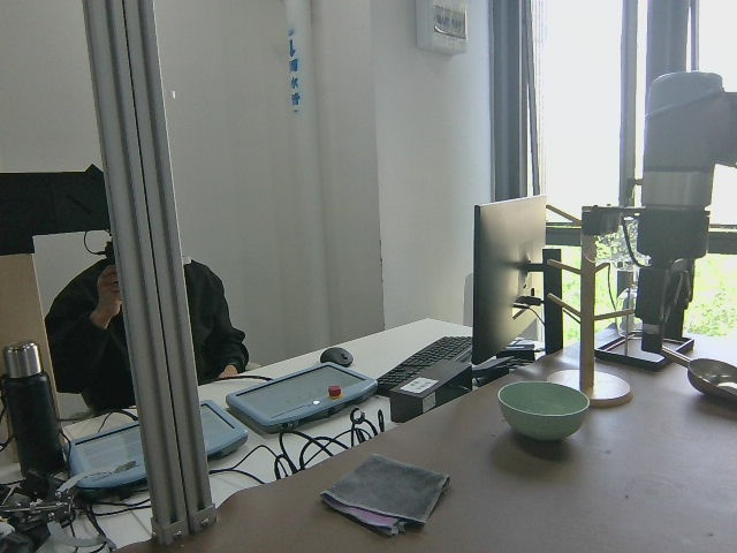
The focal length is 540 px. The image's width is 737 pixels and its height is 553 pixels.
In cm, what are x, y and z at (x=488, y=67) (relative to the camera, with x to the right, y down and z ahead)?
(73.6, -130.3, 329.0)

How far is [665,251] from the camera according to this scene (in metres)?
0.658

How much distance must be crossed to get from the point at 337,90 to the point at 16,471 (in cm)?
217.8

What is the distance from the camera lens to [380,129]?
2.596 m

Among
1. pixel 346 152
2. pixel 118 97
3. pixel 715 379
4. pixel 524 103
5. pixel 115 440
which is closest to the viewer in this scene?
pixel 118 97

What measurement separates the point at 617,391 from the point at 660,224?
15.65 inches

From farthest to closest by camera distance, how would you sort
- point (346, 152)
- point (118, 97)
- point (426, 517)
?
point (346, 152) → point (426, 517) → point (118, 97)

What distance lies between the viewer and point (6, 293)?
3.345 feet

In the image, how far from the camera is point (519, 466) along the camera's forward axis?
734 millimetres

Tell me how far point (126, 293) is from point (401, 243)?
7.323ft

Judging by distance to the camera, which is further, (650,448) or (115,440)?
(115,440)

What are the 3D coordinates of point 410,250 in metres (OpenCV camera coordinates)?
(0.218, -0.153, 2.818)

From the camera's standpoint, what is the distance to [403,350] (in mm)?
1617

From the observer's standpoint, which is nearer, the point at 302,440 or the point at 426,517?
the point at 426,517

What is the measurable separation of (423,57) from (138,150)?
2527 millimetres

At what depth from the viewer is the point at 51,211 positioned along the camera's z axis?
1.068m

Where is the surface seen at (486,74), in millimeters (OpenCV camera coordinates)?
(717, -1253, 3270)

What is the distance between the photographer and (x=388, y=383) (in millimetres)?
1291

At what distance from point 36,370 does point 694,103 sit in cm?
111.9

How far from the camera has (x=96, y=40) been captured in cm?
54.1

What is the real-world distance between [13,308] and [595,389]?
1.101m

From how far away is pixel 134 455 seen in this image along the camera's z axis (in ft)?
3.265

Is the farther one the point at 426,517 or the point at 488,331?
the point at 488,331
